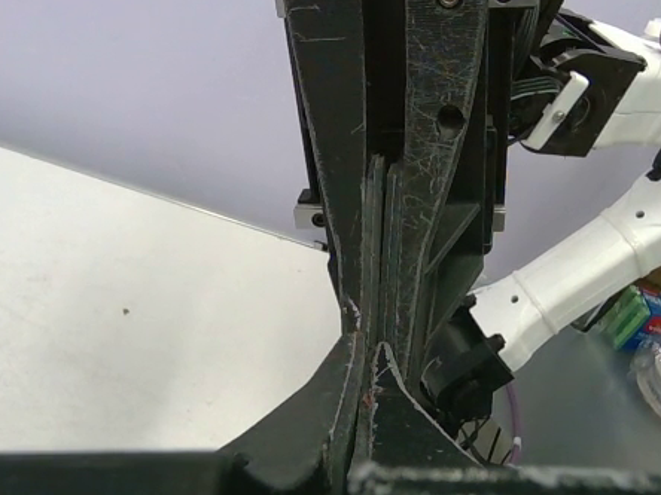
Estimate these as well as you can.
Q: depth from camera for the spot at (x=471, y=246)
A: 7.5 inches
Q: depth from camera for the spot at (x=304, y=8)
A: 6.5 inches
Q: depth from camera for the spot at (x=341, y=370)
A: 4.6 inches
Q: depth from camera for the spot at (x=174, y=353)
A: 21.9 inches
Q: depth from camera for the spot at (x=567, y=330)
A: 30.8 inches
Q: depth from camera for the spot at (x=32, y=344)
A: 20.4 inches
